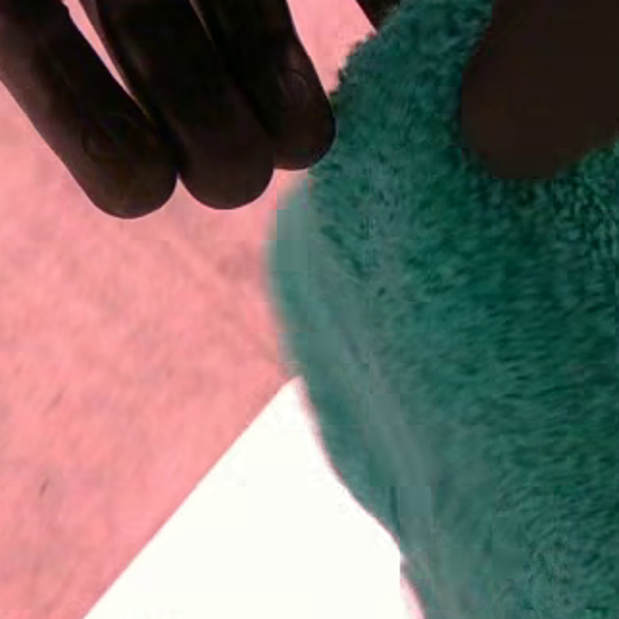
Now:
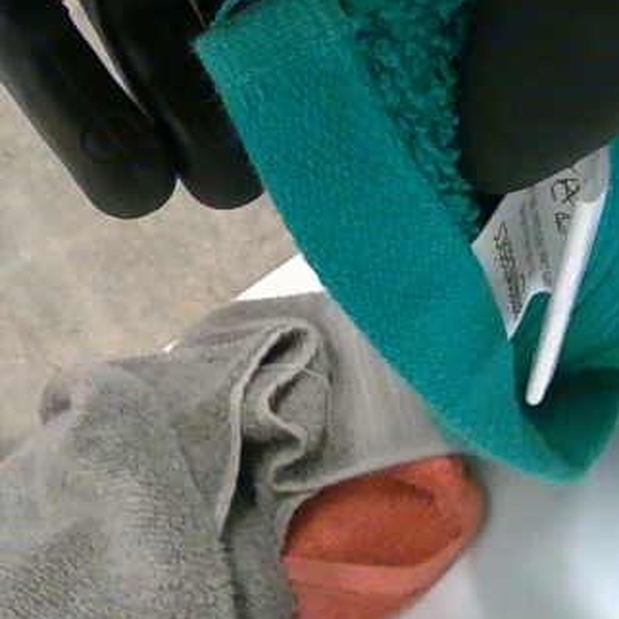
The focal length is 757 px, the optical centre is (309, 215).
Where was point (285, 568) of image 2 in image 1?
out of view
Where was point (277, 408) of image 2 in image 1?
out of view
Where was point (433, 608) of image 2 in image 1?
out of view
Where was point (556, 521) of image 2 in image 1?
out of view
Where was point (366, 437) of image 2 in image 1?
out of view
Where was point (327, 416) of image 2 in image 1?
out of view
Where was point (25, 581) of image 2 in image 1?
out of view
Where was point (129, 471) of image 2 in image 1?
out of view
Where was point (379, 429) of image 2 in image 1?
out of view
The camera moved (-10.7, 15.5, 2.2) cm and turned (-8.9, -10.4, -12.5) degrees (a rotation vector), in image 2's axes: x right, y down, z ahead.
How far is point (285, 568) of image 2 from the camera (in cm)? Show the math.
In image 1: out of view, so can't triangulate
Estimated depth ~ 29.8 cm
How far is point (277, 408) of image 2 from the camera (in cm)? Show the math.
In image 1: out of view, so can't triangulate
Estimated depth ~ 31.3 cm
